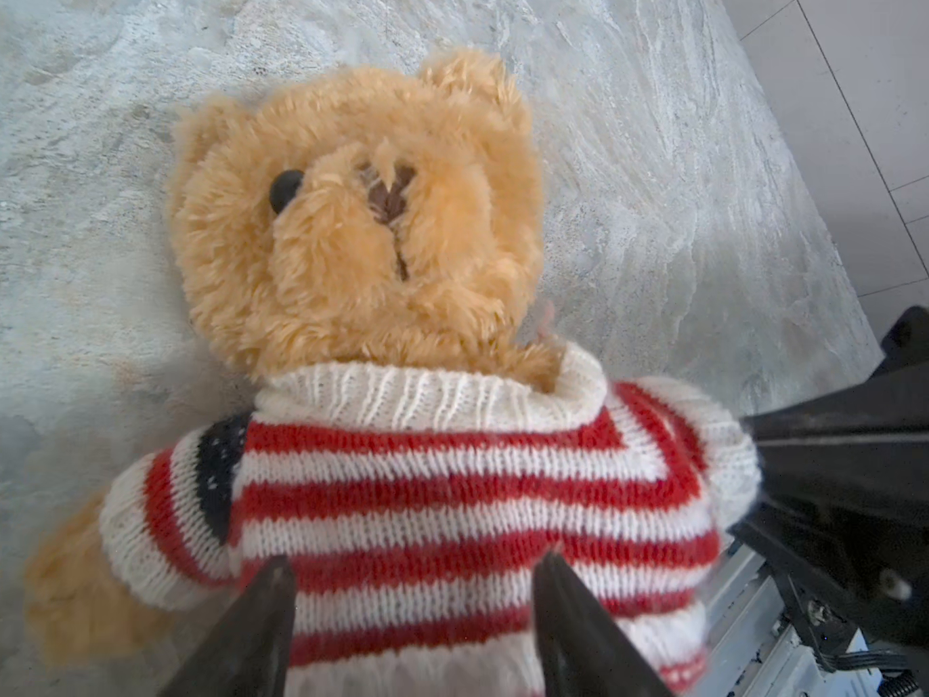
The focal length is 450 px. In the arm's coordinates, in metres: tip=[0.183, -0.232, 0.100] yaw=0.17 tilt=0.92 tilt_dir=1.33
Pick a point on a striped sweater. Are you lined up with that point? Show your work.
Striped sweater: pixel (415, 481)
Where the gripper would land if lowered vertically: (356, 561)
Gap right in the image ≈ 0.012 m
Gap up in the image ≈ 0.018 m
Image right, in the arm's axes = (cos(yaw), sin(yaw)) = (cos(0.17), sin(0.17)) = (0.986, 0.169)
Image up, in the arm's axes = (-sin(yaw), cos(yaw)) = (-0.169, 0.986)
Move = gap right × image right + gap up × image up = 0.012 × (0.986, 0.169) + 0.018 × (-0.169, 0.986) = (0.009, 0.020) m
Goal = tip + move = (0.183, -0.232) + (0.009, 0.020) = (0.192, -0.212) m
Distance to move = √(0.009² + 0.020²) = 0.022 m
Lined up (within 0.02 m)? 0.022 ≥ 0.02, so no
